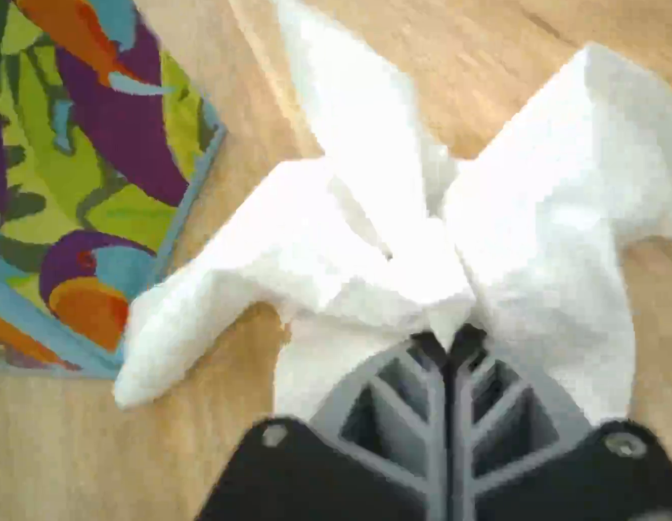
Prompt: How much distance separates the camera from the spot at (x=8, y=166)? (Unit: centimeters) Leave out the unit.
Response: 12.6

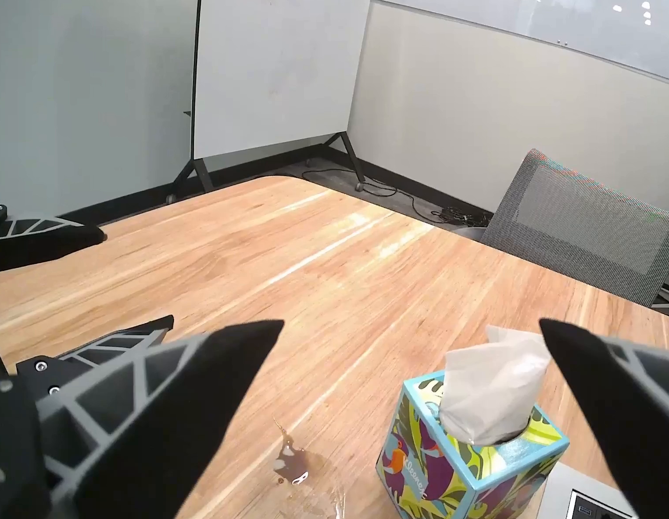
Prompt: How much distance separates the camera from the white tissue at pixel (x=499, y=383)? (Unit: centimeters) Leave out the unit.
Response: 30.7

